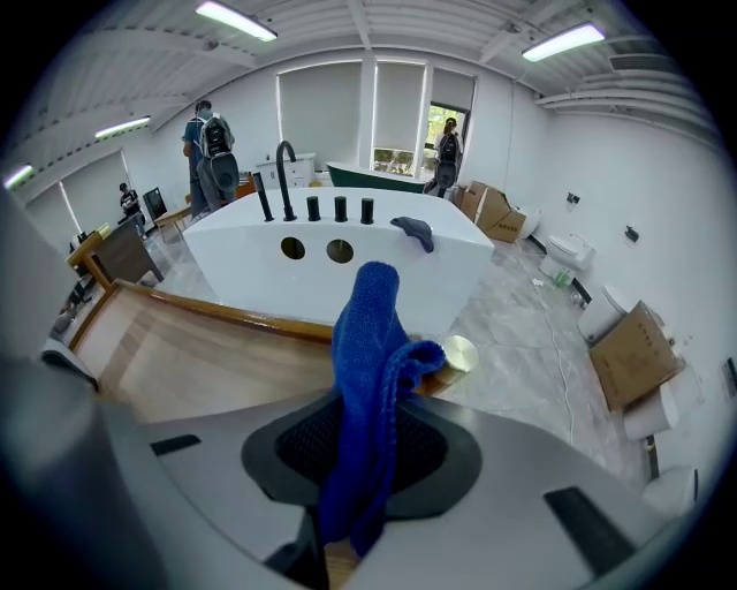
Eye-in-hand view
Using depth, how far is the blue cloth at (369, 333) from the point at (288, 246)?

71.3 centimetres

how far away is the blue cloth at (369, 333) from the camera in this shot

9.5 centimetres

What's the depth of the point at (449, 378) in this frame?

10.2 centimetres

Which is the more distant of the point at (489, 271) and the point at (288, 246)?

the point at (489, 271)

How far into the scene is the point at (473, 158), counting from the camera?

218.5 centimetres

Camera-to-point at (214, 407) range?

9.4 centimetres

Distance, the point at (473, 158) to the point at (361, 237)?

333.7 centimetres

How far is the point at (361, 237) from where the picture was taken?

61.2 centimetres

